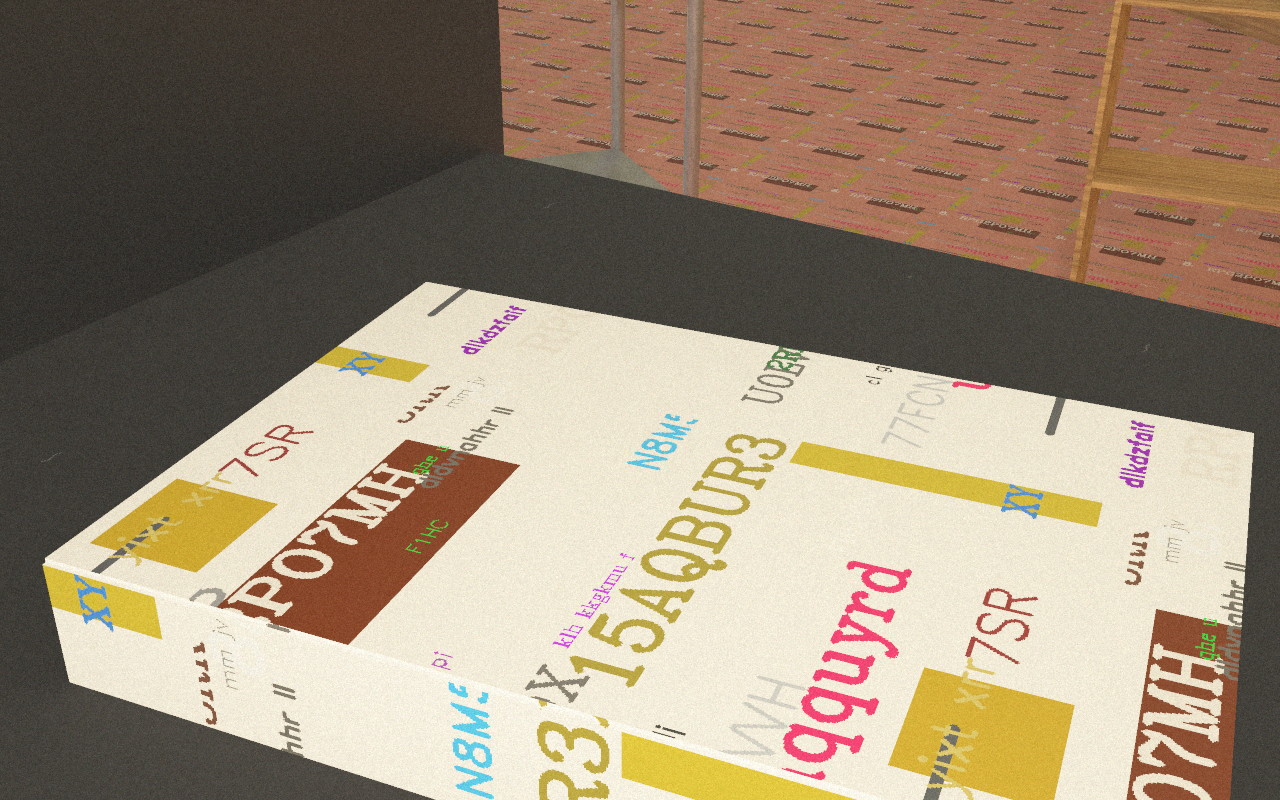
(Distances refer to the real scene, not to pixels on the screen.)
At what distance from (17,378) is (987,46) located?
3.71 metres

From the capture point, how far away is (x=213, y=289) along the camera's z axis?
0.52 m

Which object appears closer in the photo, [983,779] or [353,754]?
[983,779]

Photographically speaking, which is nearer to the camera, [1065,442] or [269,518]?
[269,518]

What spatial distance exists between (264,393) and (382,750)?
0.18m

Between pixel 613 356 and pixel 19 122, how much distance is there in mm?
209

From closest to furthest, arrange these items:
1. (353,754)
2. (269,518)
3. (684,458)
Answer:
1. (353,754)
2. (269,518)
3. (684,458)

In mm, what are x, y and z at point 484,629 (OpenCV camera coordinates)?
(-32, 47, 289)

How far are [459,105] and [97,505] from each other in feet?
0.98

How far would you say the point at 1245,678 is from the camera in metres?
0.33

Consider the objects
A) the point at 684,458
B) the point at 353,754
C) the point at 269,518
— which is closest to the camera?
the point at 353,754

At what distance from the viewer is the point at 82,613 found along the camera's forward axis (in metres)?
0.31

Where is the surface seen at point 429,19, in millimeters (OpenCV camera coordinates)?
(-89, -161, 602)

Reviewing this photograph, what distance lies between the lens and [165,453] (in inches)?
16.35

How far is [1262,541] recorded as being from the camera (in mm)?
380

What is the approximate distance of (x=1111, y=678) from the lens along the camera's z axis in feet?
0.91

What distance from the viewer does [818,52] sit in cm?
378.8

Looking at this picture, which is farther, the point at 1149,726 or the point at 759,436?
the point at 759,436

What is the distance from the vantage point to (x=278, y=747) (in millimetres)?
305

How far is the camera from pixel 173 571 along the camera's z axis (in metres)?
0.31

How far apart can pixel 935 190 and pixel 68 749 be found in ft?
8.81

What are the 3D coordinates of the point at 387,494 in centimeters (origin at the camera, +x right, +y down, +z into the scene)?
(-5.9, 2.2, 33.4)

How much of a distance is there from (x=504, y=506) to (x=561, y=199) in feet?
0.98
